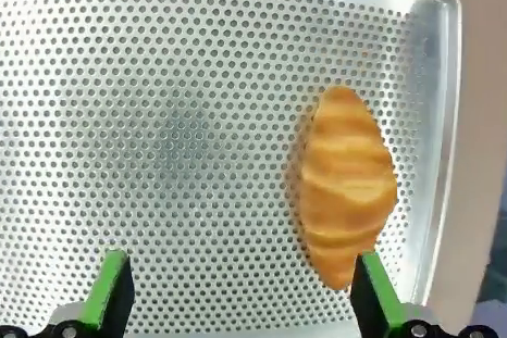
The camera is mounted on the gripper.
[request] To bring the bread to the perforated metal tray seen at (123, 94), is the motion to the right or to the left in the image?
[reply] Left.
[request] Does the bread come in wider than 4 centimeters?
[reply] Yes.
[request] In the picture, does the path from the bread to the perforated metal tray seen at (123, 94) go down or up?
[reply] Up.
